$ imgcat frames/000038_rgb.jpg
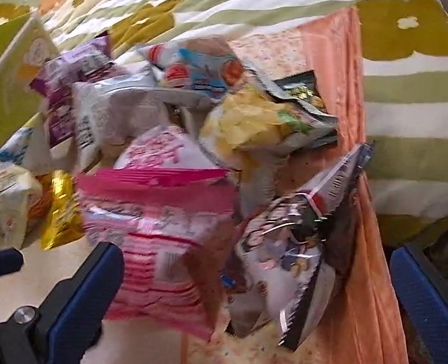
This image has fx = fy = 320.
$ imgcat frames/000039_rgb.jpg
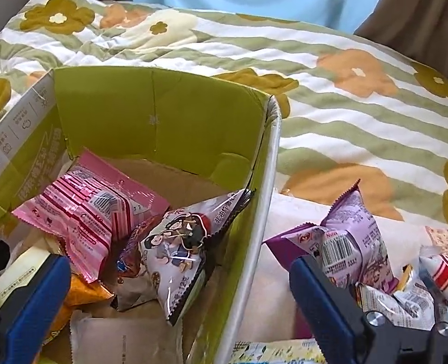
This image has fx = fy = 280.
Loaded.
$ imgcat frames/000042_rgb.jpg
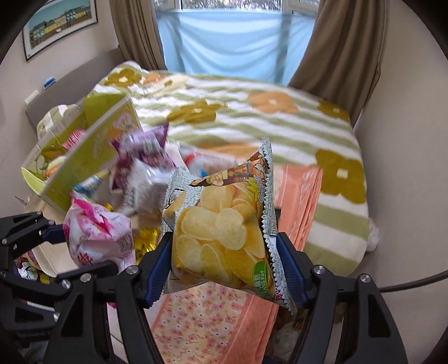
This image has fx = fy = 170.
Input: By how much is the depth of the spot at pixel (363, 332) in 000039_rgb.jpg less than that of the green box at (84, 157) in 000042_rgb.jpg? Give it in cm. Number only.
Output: 17.7
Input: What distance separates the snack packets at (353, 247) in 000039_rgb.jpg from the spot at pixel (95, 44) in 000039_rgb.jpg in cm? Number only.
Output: 99.5
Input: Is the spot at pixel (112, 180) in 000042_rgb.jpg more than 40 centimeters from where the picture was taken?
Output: nope
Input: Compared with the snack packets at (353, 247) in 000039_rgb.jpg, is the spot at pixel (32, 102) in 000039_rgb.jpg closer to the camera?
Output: nope
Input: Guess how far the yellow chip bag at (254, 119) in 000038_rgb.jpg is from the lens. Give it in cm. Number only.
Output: 22.5
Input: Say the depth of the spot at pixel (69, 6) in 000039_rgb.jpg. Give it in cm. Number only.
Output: 89.0
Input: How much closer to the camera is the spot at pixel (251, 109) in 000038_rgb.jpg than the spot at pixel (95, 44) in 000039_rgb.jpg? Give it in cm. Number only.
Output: 60.9
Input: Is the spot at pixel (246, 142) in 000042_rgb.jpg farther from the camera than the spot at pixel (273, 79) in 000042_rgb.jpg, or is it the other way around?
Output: spot at pixel (273, 79) in 000042_rgb.jpg
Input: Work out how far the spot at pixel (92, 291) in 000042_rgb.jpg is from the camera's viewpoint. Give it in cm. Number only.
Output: 5.2
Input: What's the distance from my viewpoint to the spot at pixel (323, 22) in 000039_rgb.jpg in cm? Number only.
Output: 120.0
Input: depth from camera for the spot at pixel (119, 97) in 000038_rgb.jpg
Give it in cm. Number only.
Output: 28.6
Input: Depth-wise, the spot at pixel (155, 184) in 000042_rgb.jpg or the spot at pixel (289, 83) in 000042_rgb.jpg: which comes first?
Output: spot at pixel (155, 184) in 000042_rgb.jpg
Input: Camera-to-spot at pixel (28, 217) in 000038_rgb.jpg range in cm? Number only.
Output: 28.4
